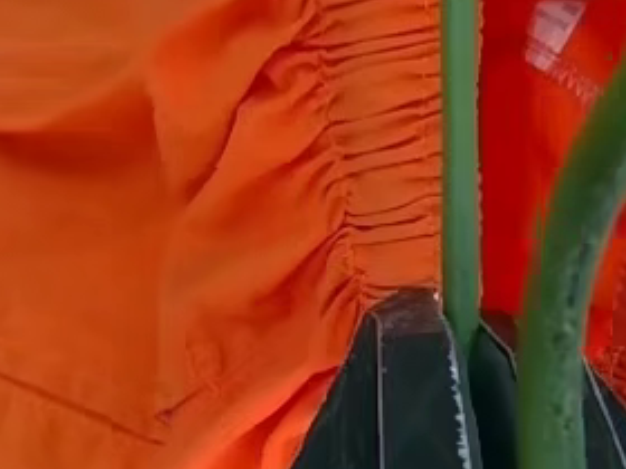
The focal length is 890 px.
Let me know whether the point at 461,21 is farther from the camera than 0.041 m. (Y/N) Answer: Y.
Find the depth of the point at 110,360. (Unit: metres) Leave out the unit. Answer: 0.194
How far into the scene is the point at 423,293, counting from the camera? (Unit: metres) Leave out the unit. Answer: 0.081
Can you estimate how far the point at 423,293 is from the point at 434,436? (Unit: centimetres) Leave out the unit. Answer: 1.9
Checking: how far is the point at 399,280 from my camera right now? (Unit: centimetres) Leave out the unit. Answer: 10.6
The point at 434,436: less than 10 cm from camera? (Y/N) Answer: Y.
